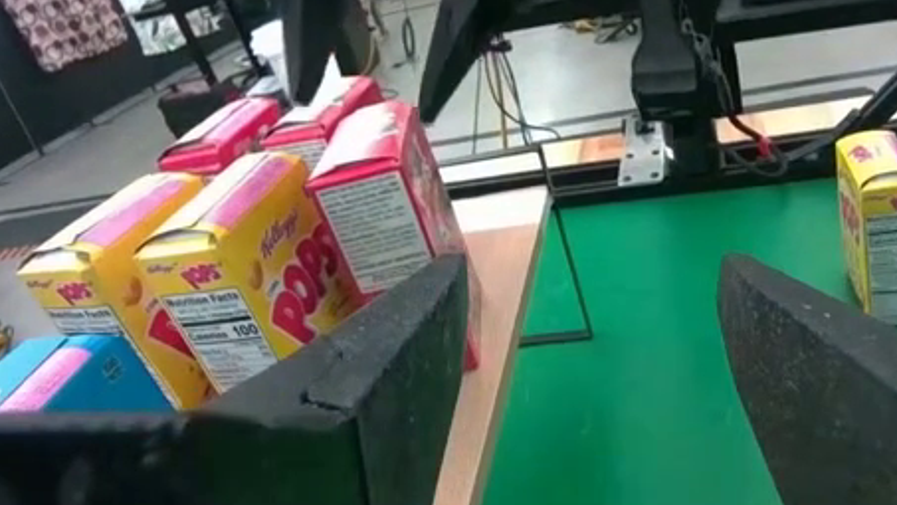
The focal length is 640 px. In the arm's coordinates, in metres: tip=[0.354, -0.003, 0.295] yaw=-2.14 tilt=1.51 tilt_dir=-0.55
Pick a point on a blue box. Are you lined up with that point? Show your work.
Blue box: pixel (80, 373)
Where the gripper would land if lowered straight down: below the picture
Error right in the picture ≈ -0.153 m
Error up in the picture ≈ 0.050 m
Picture right, in the arm's axes = (cos(yaw), sin(yaw)) = (cos(-2.14), sin(-2.14)) = (-0.539, -0.842)
Picture up, in the arm's axes = (-sin(yaw), cos(yaw)) = (0.842, -0.539)
Move = error right × picture right + error up × picture up = -0.153 × (-0.539, -0.842) + 0.050 × (0.842, -0.539) = (0.125, 0.102) m
New position = tip + move = (0.354, -0.003) + (0.125, 0.102) = (0.479, 0.099) m
Length of the move = √(0.125² + 0.102²) = 0.161 m
Lined up (within 0.02 m)? 0.161 ≥ 0.02, so no
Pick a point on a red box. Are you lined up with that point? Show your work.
Red box: pixel (375, 185)
Where the gripper would land if lowered straight down: below the picture
Error right in the picture ≈ -0.087 m
Error up in the picture ≈ 0.149 m
Picture right, in the arm's axes = (cos(yaw), sin(yaw)) = (cos(-2.14), sin(-2.14)) = (-0.539, -0.842)
Picture up, in the arm's axes = (-sin(yaw), cos(yaw)) = (0.842, -0.539)
Move = error right × picture right + error up × picture up = -0.087 × (-0.539, -0.842) + 0.149 × (0.842, -0.539) = (0.172, -0.007) m
New position = tip + move = (0.354, -0.003) + (0.172, -0.007) = (0.526, -0.010) m
Length of the move = √(0.172² + (-0.007)²) = 0.172 m
Lined up (within 0.02 m)? 0.172 ≥ 0.02, so no
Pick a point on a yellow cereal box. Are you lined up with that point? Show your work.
Yellow cereal box: pixel (238, 260)
Where the gripper would land if lowered straight down: below the picture
Error right in the picture ≈ -0.138 m
Error up in the picture ≈ 0.117 m
Picture right, in the arm's axes = (cos(yaw), sin(yaw)) = (cos(-2.14), sin(-2.14)) = (-0.539, -0.842)
Picture up, in the arm's axes = (-sin(yaw), cos(yaw)) = (0.842, -0.539)
Move = error right × picture right + error up × picture up = -0.138 × (-0.539, -0.842) + 0.117 × (0.842, -0.539) = (0.173, 0.053) m
New position = tip + move = (0.354, -0.003) + (0.173, 0.053) = (0.527, 0.050) m
Length of the move = √(0.173² + 0.053²) = 0.181 m
Lined up (within 0.02 m)? 0.181 ≥ 0.02, so no
